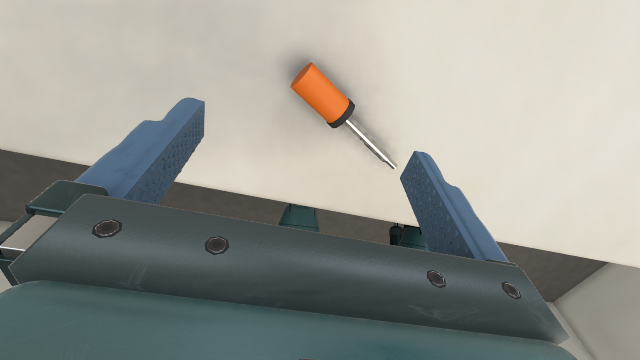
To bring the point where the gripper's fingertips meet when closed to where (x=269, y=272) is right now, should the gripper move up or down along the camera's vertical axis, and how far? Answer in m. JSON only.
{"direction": "down", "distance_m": 0.038}

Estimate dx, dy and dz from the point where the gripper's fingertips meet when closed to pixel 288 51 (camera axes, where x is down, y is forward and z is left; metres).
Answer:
(-0.068, 0.041, 0.017)

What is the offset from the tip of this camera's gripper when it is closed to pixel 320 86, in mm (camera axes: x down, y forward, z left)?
(-42, 34, -5)

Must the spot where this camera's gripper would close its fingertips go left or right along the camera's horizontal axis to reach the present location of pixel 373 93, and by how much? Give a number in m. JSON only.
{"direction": "right", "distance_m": 0.044}

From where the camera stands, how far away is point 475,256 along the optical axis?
0.097 meters

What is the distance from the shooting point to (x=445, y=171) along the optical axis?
25.5 cm

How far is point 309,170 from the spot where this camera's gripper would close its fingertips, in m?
0.101

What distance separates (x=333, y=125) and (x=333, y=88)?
0.026 meters

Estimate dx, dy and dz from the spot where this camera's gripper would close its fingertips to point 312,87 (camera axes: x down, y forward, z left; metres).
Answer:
(-0.041, 0.033, 0.000)

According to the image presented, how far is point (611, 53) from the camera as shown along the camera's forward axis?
7.73 inches

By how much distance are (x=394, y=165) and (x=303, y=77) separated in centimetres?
10.4

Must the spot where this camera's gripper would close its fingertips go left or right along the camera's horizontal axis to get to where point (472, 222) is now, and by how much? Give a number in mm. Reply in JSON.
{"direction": "right", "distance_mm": 65}

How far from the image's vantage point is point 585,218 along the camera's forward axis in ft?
0.965

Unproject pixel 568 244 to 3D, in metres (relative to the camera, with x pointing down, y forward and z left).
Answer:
(0.073, 0.319, -0.282)

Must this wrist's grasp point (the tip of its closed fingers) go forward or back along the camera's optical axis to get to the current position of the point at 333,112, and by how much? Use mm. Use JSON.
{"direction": "forward", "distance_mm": 44}

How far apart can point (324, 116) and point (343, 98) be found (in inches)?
0.71

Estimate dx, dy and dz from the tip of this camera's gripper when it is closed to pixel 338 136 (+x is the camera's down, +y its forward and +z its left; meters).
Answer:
(-0.016, 0.080, -0.020)

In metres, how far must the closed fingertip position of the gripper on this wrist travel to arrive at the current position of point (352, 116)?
0.082

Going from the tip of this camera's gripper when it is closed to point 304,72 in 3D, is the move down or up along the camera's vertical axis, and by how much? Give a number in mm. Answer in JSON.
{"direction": "up", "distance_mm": 51}

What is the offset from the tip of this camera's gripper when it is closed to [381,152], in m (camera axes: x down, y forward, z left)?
(-0.002, 0.072, -0.053)
